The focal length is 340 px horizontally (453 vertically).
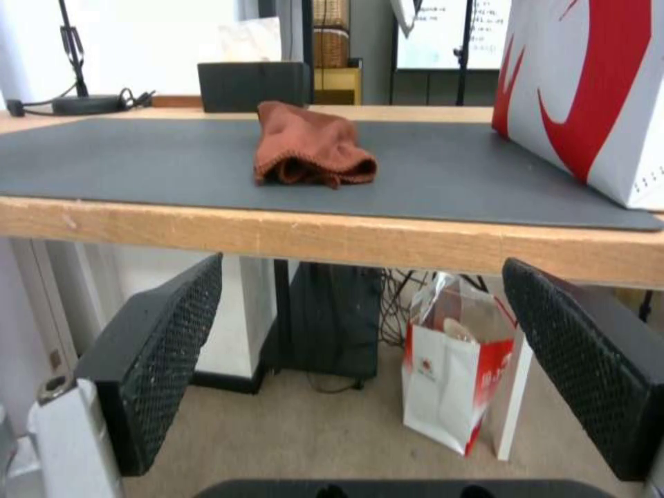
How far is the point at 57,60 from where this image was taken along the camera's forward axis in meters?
0.981

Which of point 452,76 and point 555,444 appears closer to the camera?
point 555,444

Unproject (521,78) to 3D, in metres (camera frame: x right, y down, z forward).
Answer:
(0.212, -0.146, 0.378)

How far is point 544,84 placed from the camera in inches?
12.99

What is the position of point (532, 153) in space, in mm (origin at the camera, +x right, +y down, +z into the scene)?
(222, -81, 372)

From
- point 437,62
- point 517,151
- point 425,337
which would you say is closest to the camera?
point 517,151

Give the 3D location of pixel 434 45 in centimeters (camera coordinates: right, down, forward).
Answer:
(67.2, -102.5, 223.5)

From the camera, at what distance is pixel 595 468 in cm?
93.1

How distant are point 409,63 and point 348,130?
2191mm

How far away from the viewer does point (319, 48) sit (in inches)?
87.52

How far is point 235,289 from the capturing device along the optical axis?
1.021m

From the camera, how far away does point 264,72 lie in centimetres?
71.8

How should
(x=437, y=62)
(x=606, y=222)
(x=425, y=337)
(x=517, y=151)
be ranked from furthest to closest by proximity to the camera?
(x=437, y=62)
(x=425, y=337)
(x=517, y=151)
(x=606, y=222)

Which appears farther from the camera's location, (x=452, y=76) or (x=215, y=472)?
(x=452, y=76)

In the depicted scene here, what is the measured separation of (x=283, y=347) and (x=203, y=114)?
68.7 centimetres

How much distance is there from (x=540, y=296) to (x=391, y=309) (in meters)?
1.351

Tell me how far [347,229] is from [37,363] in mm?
1221

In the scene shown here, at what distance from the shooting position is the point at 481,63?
2288 mm

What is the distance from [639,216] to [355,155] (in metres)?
0.201

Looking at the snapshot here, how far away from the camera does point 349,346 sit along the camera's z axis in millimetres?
1191

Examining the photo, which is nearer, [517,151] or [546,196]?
[546,196]

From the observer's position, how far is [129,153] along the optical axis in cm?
39.1

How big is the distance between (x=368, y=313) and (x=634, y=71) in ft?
3.722
